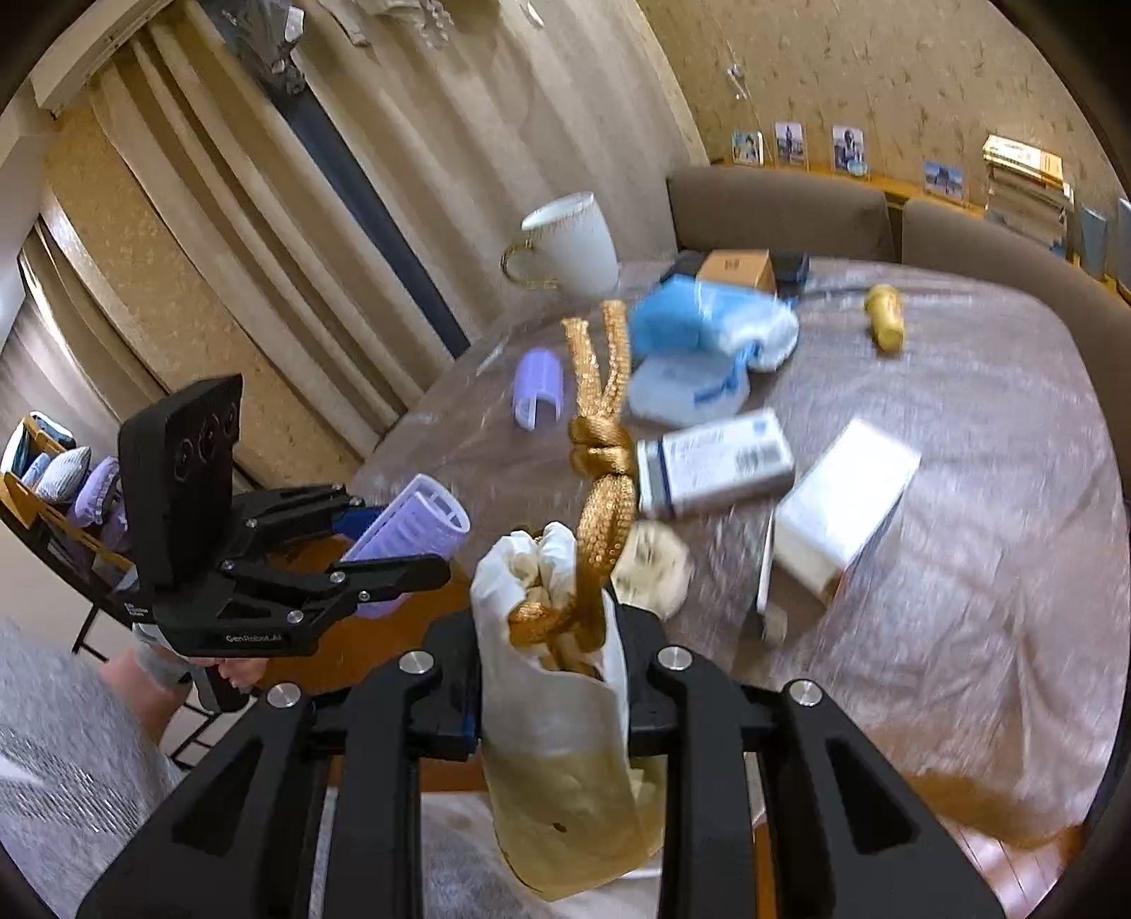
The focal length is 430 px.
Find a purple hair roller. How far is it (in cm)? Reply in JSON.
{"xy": [539, 368], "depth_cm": 37.2}
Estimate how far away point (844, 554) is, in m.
0.147
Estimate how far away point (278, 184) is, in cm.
91.1
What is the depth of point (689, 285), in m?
0.295
